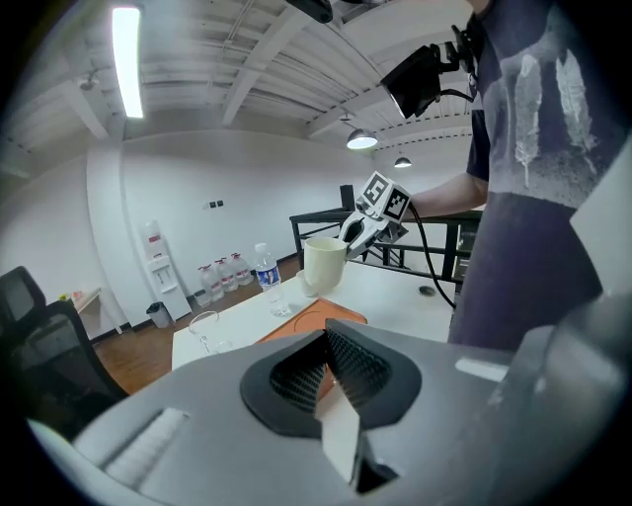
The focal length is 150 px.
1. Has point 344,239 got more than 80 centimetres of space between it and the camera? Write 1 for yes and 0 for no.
0
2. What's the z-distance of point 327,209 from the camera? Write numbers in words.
three hundred seventy-one centimetres
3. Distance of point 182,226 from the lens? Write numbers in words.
one hundred seventy-seven centimetres
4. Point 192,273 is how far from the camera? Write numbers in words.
one hundred ninety-four centimetres
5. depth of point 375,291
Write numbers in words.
forty-nine centimetres
